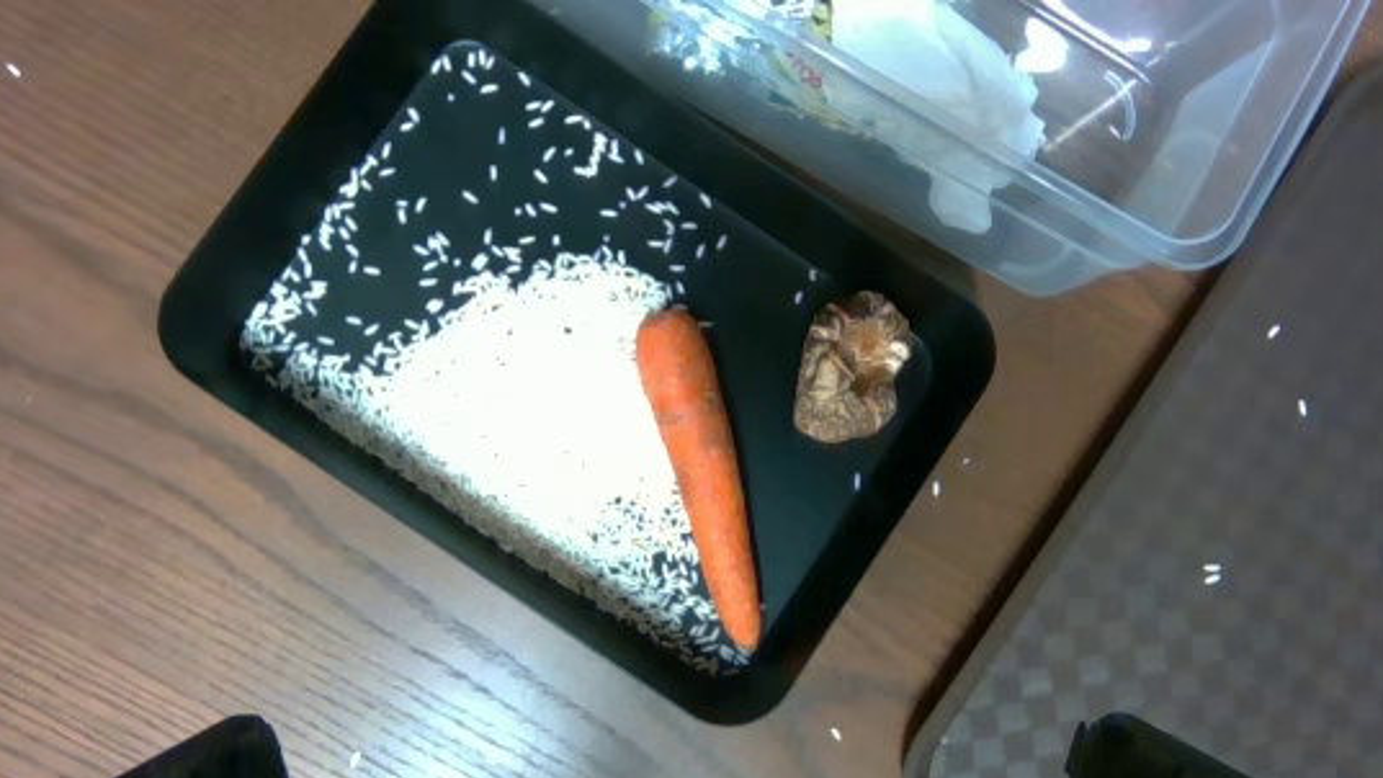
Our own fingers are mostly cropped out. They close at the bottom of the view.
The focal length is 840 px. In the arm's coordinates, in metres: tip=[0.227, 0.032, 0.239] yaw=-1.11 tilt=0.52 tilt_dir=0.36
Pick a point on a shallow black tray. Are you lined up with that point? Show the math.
Shallow black tray: at (822, 526)
Going straight down, the gripper lands at: (645, 584)
Gap right in the image ≈ 0.072 m
Gap up in the image ≈ 0.024 m
Image right, in the arm's axes = (cos(yaw), sin(yaw)) = (cos(-1.11), sin(-1.11)) = (0.445, -0.896)
Image up, in the arm's axes = (-sin(yaw), cos(yaw)) = (0.896, 0.445)
Move = gap right * image right + gap up * image up = 0.072 * (0.445, -0.896) + 0.024 * (0.896, 0.445) = (0.054, -0.054) m
Goal = tip + move = (0.227, 0.032) + (0.054, -0.054) = (0.281, -0.022) m
Distance to move = sqrt(0.054^2 + (-0.054)^2) = 0.076 m
Lined up (within 0.02 m)? 0.076 >= 0.02, so no
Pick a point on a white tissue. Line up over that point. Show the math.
White tissue: at (910, 42)
Going straight down, the gripper lands at: (645, 584)
Gap right in the image ≈ 0.103 m
Gap up in the image ≈ 0.218 m
Image right, in the arm's axes = (cos(yaw), sin(yaw)) = (cos(-1.11), sin(-1.11)) = (0.445, -0.896)
Image up, in the arm's axes = (-sin(yaw), cos(yaw)) = (0.896, 0.445)
Move = gap right * image right + gap up * image up = 0.103 * (0.445, -0.896) + 0.218 * (0.896, 0.445) = (0.241, 0.005) m
Goal = tip + move = (0.227, 0.032) + (0.241, 0.005) = (0.468, 0.037) m
Distance to move = sqrt(0.241^2 + 0.005^2) = 0.241 m
Already lined up (within 0.02 m)? 0.241 >= 0.02, so no
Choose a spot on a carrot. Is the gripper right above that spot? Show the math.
Carrot: at (673, 359)
Going straight down, the gripper lands at: (645, 584)
Gap right in the image ≈ 0.009 m
Gap up in the image ≈ 0.088 m
Image right, in the arm's axes = (cos(yaw), sin(yaw)) = (cos(-1.11), sin(-1.11)) = (0.445, -0.896)
Image up, in the arm's axes = (-sin(yaw), cos(yaw)) = (0.896, 0.445)
Move = gap right * image right + gap up * image up = 0.009 * (0.445, -0.896) + 0.088 * (0.896, 0.445) = (0.083, 0.031) m
Goal = tip + move = (0.227, 0.032) + (0.083, 0.031) = (0.310, 0.063) m
Distance to move = sqrt(0.083^2 + 0.031^2) = 0.089 m
Lined up (within 0.02 m)? 0.089 >= 0.02, so no
